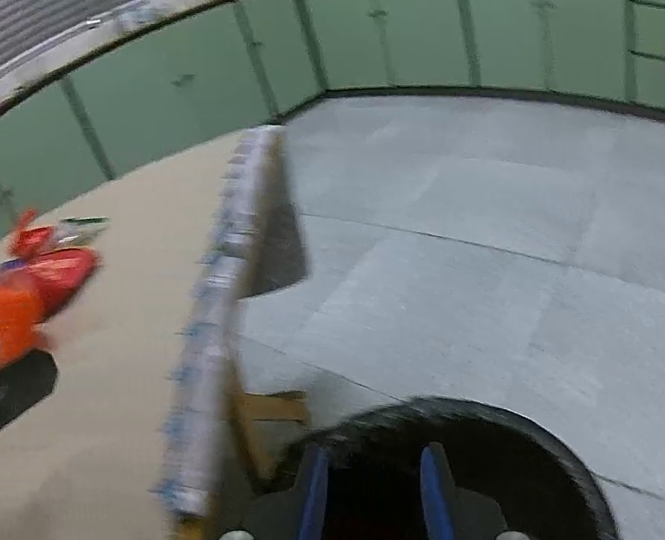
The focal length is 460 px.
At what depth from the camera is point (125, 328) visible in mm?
296

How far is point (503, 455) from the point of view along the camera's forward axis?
385mm

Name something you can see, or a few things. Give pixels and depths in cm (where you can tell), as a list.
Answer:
- grey floor (593, 269): 90.5 cm
- trash (26, 291)
- black bin (593, 499): 29.0 cm

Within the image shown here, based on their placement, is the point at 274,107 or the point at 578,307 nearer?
the point at 578,307

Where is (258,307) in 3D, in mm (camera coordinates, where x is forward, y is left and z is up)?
(1118, 182, -90)

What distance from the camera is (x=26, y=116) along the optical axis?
1343mm

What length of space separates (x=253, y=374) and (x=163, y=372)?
2.346ft

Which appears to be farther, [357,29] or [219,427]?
[357,29]

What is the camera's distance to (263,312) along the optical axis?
1094 mm

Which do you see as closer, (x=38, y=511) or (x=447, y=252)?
(x=38, y=511)

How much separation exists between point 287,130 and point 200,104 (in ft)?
1.552

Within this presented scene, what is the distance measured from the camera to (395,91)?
2.239 meters

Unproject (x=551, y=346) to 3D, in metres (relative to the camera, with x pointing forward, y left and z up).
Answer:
(0.774, -0.408, -0.133)

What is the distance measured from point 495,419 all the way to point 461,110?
1.750m

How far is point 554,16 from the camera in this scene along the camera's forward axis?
4.914 ft

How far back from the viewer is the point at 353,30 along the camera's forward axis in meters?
2.134

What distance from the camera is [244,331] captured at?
105.9 cm

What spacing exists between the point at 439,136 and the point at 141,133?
46.94 inches
